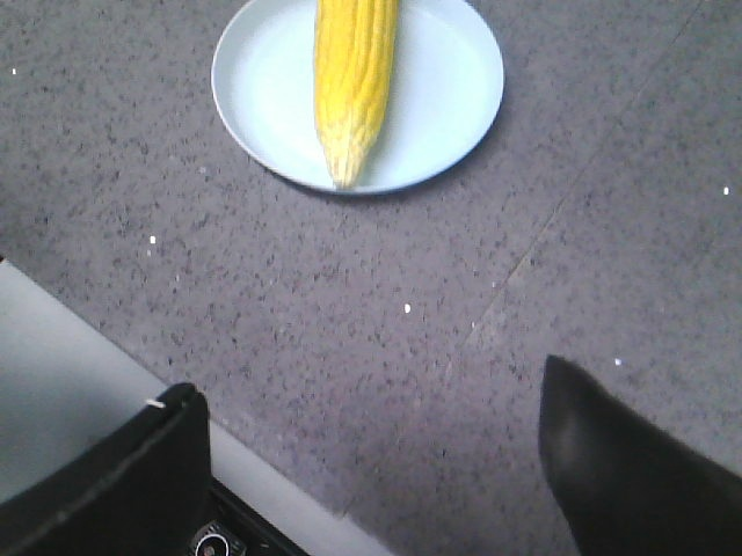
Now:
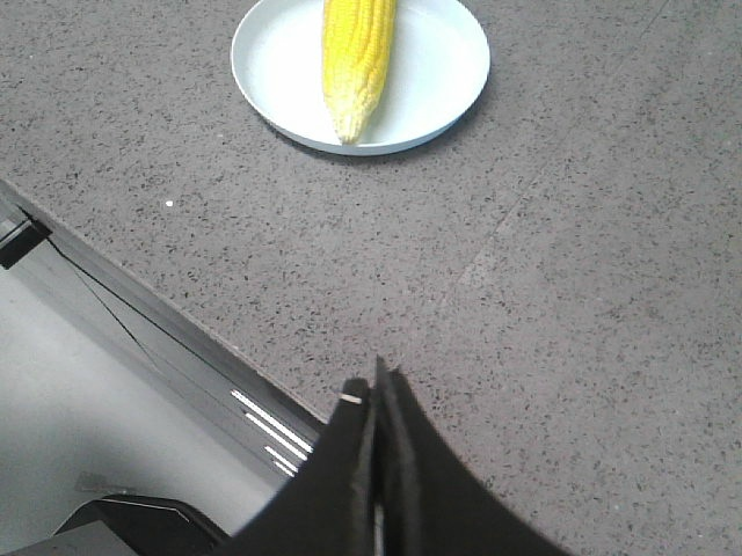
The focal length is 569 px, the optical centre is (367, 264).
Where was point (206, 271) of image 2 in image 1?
[191, 333]
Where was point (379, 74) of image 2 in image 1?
[378, 107]
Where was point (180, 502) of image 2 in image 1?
hidden
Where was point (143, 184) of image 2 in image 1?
[119, 230]
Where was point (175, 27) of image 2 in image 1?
[151, 34]
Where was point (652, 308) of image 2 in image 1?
[674, 373]
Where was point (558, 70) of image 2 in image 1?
[578, 82]
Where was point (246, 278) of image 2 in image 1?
[234, 341]
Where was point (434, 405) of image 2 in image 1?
[438, 487]
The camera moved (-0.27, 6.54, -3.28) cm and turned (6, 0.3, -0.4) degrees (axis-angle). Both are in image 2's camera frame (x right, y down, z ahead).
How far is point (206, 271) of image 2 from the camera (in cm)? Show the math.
Match in image 1: (191, 333)
Lens distortion: small
Corrected for the turn = (191, 333) rotated by (-6, -0.3, 0.4) degrees = (184, 393)
Disparity in y = 393 - 271 = 122 px
Pixels from centre = 393 - 264 = 129 px
Depth = (focal length * move down - pixels from centre * move ahead) / disparity = (569 * 6.54 - 129 * (-3.28)) / 122 = (3721.26 - (-423.12)) / 122 = 4144.38 / 122 = 34.0 cm
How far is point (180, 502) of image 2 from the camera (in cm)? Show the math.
Match in image 1: hidden, so can't triangulate
Depth by eye ≈ 108.1 cm
